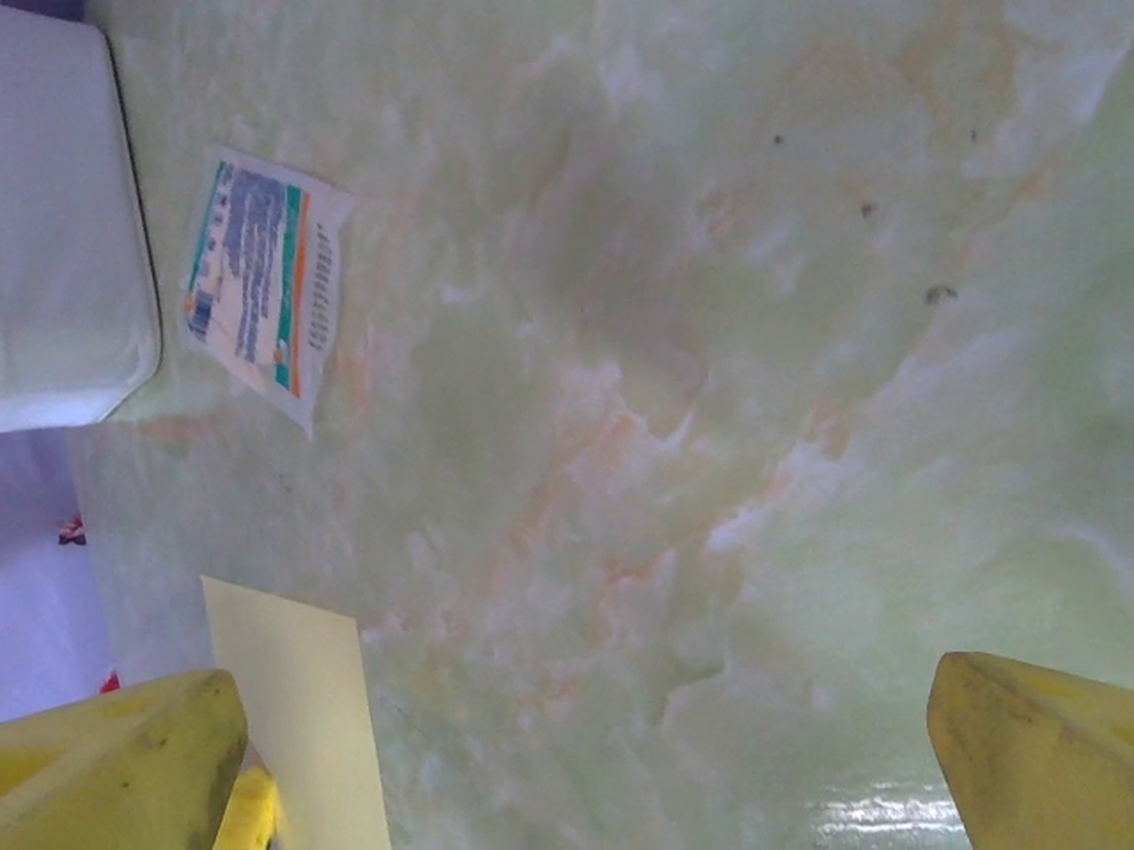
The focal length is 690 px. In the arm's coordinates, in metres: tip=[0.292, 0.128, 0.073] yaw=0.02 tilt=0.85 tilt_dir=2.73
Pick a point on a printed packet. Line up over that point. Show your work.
Printed packet: at (261, 284)
Going straight down, the gripper lands at: (809, 582)
Offset right in the image ≈ -0.236 m
Offset up in the image ≈ 0.076 m
Image right, in the arm's axes = (cos(yaw), sin(yaw)) = (cos(0.02), sin(0.02)) = (1.000, 0.020)
Image up, in the arm's axes = (-sin(yaw), cos(yaw)) = (-0.020, 1.000)
Move = offset right * image right + offset up * image up = -0.236 * (1.000, 0.020) + 0.076 * (-0.020, 1.000) = (-0.238, 0.071) m
New position = tip + move = (0.292, 0.128) + (-0.238, 0.071) = (0.054, 0.199) m
Distance to move = sqrt((-0.238)^2 + 0.071^2) = 0.248 m
Already lined up (within 0.02 m)? 0.248 >= 0.02, so no
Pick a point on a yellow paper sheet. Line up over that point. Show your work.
Yellow paper sheet: at (293, 656)
Going straight down, the gripper lands at: (809, 582)
Offset right in the image ≈ -0.257 m
Offset up in the image ≈ -0.096 m
Image right, in the arm's axes = (cos(yaw), sin(yaw)) = (cos(0.02), sin(0.02)) = (1.000, 0.020)
Image up, in the arm's axes = (-sin(yaw), cos(yaw)) = (-0.020, 1.000)
Move = offset right * image right + offset up * image up = -0.257 * (1.000, 0.020) + (-0.096) * (-0.020, 1.000) = (-0.255, -0.101) m
New position = tip + move = (0.292, 0.128) + (-0.255, -0.101) = (0.037, 0.027) m
Distance to move = sqrt((-0.255)^2 + (-0.101)^2) = 0.274 m
Already lined up (within 0.02 m)? 0.274 >= 0.02, so no
